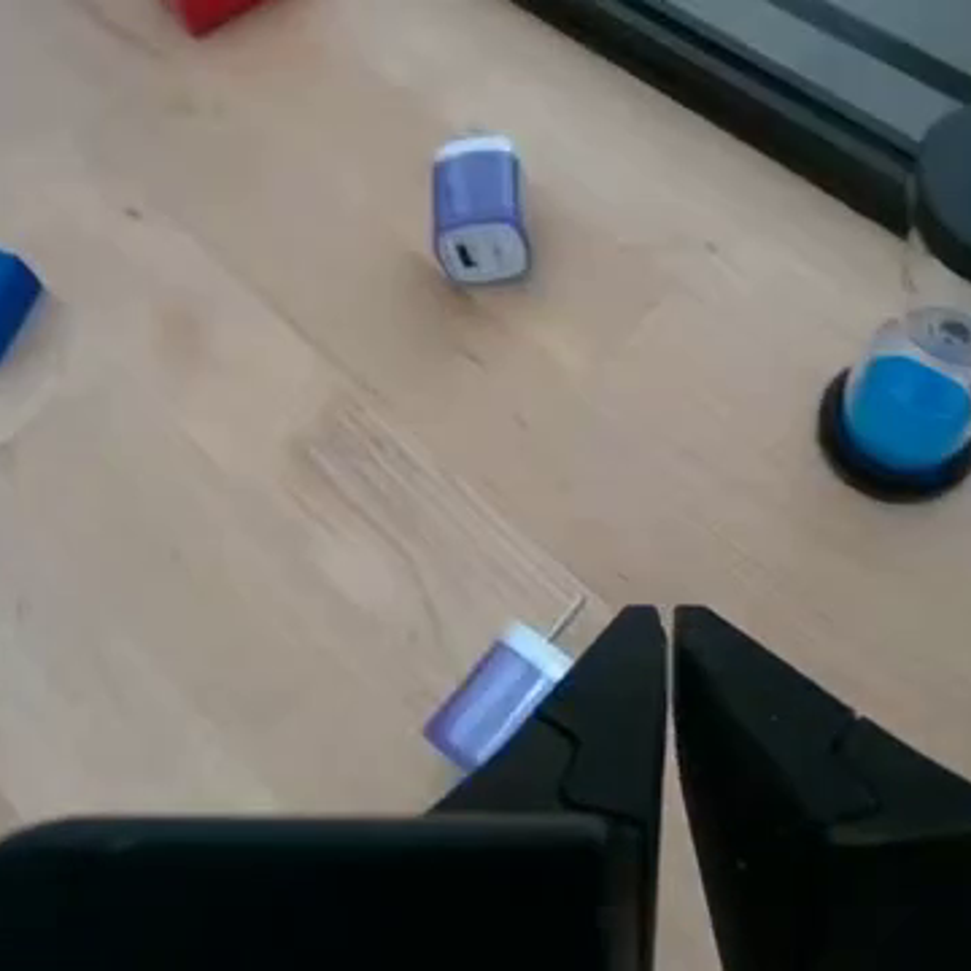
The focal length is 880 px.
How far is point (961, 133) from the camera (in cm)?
17.4
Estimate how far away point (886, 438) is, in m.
0.24
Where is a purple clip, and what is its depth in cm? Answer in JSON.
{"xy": [492, 699], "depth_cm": 19.8}
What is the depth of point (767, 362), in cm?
26.9
